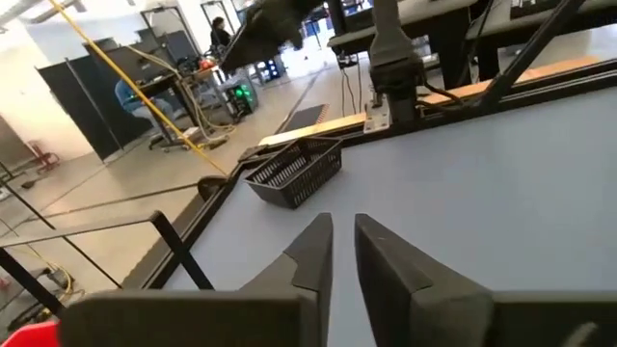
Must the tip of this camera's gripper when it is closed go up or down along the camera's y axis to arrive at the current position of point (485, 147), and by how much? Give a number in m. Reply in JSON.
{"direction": "up", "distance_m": 0.062}

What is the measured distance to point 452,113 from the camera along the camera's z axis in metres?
0.574

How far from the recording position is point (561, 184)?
355 millimetres

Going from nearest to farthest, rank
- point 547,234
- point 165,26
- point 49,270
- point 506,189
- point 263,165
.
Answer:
point 547,234 → point 506,189 → point 263,165 → point 49,270 → point 165,26

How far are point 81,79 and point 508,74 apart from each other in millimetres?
5690

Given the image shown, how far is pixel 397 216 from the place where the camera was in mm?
407

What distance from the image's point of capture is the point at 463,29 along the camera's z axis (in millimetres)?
852

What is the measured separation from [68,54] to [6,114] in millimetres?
1264

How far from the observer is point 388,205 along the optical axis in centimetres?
43.2

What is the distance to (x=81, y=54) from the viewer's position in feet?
15.648

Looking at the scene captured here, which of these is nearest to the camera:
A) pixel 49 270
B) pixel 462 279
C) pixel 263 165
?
pixel 462 279

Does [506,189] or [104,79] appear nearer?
[506,189]

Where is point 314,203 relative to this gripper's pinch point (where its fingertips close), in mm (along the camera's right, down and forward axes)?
(-4, 25, 392)

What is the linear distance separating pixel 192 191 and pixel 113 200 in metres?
1.118

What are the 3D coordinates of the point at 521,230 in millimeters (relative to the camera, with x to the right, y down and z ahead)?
(218, 56, 321)

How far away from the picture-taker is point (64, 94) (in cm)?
451.4

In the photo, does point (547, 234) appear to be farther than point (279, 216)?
No

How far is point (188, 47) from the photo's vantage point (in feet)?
15.037

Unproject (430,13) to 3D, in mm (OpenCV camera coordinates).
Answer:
(328, -447, 850)

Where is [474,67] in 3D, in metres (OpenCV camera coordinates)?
(0.449, -0.298, 0.850)

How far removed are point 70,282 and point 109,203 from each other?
1.264 meters

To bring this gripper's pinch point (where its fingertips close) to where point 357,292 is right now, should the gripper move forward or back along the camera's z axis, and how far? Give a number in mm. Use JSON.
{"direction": "forward", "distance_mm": 217}

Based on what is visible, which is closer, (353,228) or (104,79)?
(353,228)

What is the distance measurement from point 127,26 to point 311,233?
5.609m

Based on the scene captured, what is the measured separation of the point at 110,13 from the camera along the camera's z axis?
4400 millimetres

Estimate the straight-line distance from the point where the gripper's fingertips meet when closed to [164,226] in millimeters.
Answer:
149

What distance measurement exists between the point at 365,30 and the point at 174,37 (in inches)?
172.29
